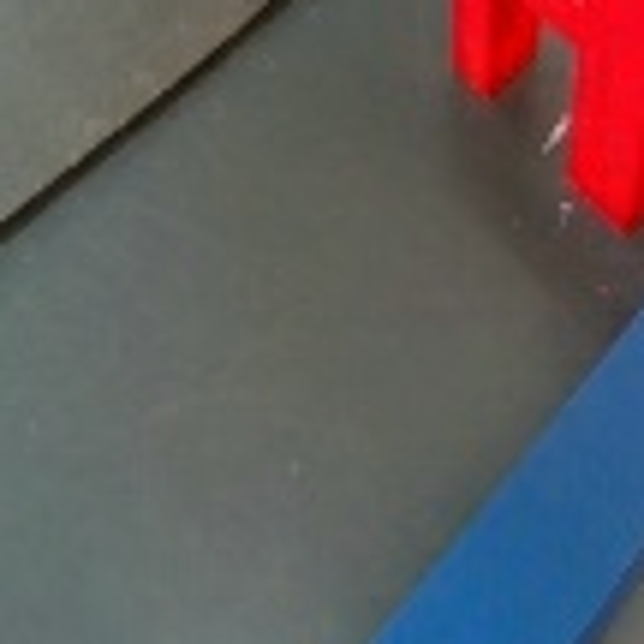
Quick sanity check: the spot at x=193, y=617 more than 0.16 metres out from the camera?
yes
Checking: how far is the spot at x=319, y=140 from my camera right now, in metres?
0.369 metres
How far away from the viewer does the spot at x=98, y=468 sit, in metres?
0.322 metres
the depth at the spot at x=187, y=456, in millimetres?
320 millimetres
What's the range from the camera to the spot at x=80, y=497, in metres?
0.318 metres
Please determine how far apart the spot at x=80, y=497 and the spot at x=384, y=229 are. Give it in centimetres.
12.5 centimetres
